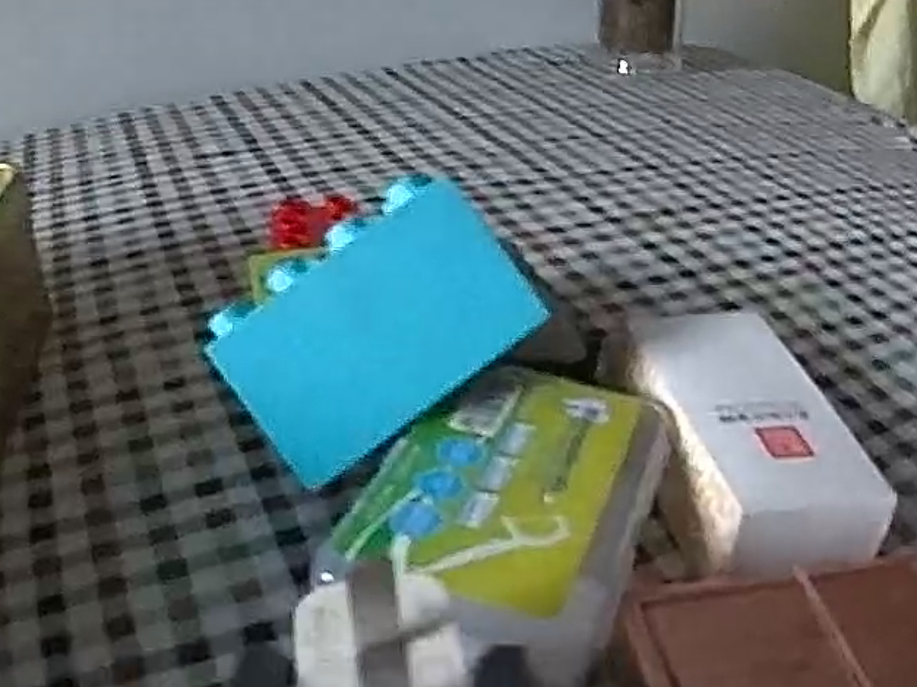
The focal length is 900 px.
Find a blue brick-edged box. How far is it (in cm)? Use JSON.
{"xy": [376, 341], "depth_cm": 18.3}
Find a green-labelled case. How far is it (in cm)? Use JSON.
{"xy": [508, 502], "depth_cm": 16.6}
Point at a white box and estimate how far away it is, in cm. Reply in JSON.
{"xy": [764, 436], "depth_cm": 18.0}
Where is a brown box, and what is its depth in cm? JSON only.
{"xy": [815, 655], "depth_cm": 14.2}
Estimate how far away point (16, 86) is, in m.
0.453
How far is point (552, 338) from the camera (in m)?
0.219
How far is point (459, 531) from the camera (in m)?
0.160
